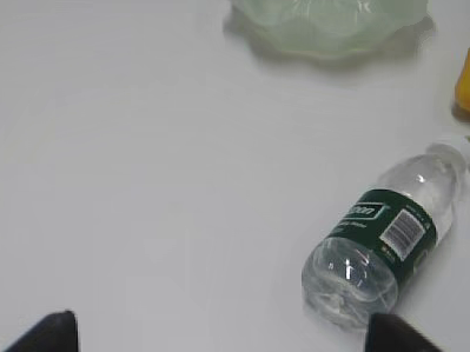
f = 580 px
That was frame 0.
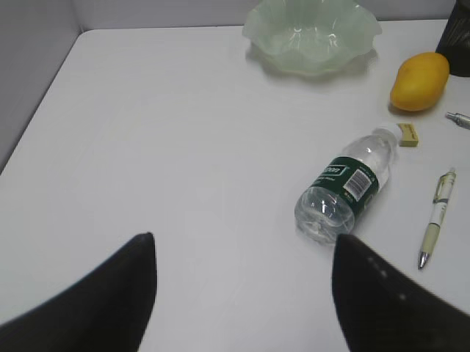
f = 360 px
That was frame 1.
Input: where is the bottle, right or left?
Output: Right.
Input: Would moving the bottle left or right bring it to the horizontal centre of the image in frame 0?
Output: Left.
